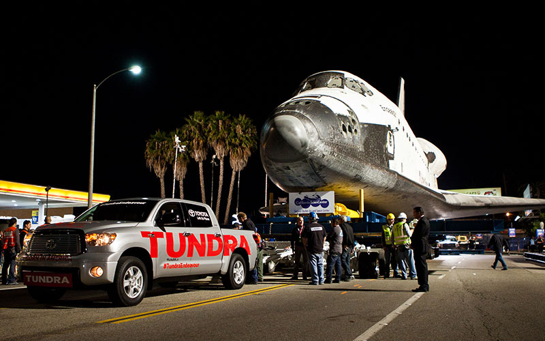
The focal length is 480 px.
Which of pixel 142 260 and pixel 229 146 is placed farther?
pixel 229 146

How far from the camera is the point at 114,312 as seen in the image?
7.07 metres

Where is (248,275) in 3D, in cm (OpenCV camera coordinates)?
(-58, 251, 1162)

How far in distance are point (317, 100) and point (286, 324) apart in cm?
883

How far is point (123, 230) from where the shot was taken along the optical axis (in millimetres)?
7695

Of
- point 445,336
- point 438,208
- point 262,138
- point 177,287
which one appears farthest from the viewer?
point 438,208

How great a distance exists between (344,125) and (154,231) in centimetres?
729

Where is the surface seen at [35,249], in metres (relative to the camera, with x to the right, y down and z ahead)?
(-3.83, 1.27, 7.83)

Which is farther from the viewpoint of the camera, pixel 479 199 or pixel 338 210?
pixel 479 199

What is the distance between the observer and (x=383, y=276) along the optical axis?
48.0 ft

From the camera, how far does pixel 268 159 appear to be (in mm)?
13641

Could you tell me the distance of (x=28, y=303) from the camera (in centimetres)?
826

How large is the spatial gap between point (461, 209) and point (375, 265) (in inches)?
294

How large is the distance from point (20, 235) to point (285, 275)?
7.71m

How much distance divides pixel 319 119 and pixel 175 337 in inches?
347

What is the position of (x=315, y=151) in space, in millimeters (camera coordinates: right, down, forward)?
(1130, -515, 12852)

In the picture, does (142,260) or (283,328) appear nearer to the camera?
(283,328)

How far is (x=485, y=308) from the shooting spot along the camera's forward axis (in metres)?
7.47

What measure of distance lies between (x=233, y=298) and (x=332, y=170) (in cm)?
592

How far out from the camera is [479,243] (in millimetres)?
58938

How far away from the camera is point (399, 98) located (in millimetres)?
24453

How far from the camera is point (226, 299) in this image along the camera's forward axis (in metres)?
8.69

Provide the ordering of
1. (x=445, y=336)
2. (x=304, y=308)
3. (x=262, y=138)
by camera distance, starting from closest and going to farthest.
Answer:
(x=445, y=336) → (x=304, y=308) → (x=262, y=138)
